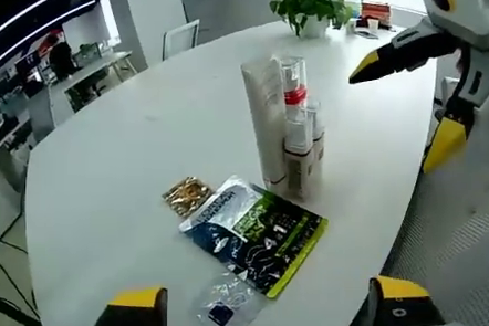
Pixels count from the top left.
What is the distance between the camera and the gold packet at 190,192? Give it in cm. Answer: approx. 34.5cm
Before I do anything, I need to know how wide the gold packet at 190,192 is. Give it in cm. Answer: approx. 6.0cm
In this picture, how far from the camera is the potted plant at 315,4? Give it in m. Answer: approx. 0.796m
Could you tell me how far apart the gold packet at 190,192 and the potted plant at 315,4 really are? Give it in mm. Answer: approx. 957mm
